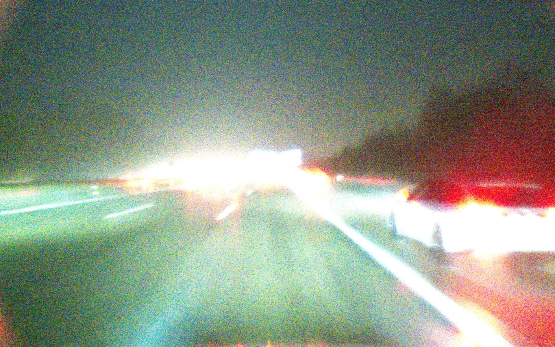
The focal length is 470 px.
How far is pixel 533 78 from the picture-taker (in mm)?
34766

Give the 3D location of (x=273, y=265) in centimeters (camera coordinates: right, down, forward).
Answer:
(-15, 147, 756)

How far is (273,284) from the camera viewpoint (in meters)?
6.44

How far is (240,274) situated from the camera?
22.9ft

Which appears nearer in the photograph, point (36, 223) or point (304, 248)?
point (304, 248)

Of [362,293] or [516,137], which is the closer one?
[362,293]

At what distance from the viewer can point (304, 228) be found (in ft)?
41.1

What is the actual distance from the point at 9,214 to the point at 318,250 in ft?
41.5

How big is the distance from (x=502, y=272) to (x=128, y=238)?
7.76m

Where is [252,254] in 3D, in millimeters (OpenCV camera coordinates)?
(-545, 1454, 8524)

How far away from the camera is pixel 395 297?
5.78 meters

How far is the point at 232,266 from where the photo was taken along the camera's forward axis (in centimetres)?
758

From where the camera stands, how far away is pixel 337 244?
992 cm

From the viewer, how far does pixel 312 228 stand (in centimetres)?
1267

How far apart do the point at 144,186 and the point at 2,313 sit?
113ft

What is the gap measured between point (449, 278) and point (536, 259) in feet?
4.50

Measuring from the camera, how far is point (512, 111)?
3884cm

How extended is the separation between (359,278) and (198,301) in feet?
7.95

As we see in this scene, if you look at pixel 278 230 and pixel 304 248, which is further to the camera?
pixel 278 230

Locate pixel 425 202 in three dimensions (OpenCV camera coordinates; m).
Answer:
(2.75, 0.58, 8.98)

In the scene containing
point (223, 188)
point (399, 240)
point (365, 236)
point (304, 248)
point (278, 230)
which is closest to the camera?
point (304, 248)

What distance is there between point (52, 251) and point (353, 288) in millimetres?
5843

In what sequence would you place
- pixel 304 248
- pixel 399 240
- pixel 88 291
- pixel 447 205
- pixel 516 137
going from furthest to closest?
pixel 516 137 → pixel 399 240 → pixel 304 248 → pixel 447 205 → pixel 88 291
